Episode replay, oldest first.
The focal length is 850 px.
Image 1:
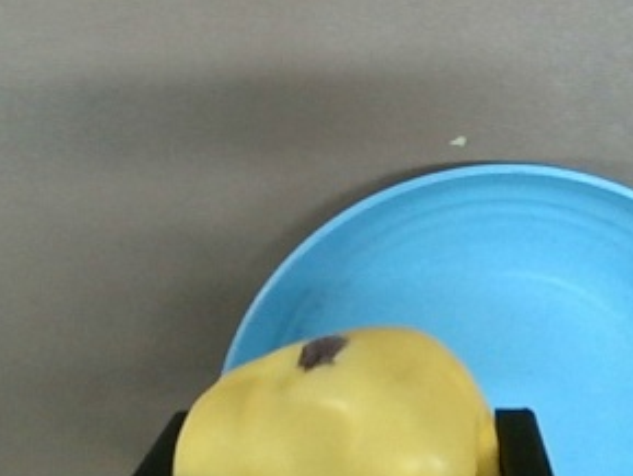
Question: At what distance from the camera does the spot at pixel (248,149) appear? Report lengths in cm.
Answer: 30.3

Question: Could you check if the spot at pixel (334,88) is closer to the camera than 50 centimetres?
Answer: Yep

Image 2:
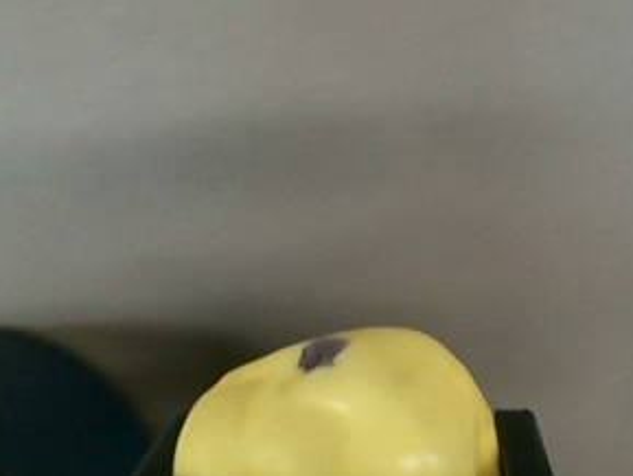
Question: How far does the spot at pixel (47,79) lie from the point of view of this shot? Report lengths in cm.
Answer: 35.9

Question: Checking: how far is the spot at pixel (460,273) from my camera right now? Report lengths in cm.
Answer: 32.9

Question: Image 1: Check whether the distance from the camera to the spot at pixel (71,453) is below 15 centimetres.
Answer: Nope

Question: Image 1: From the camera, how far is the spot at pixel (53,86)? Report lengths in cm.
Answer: 31.1

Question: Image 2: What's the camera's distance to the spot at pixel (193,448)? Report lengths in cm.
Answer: 14.3

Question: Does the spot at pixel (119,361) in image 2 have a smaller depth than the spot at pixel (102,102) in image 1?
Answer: Nope

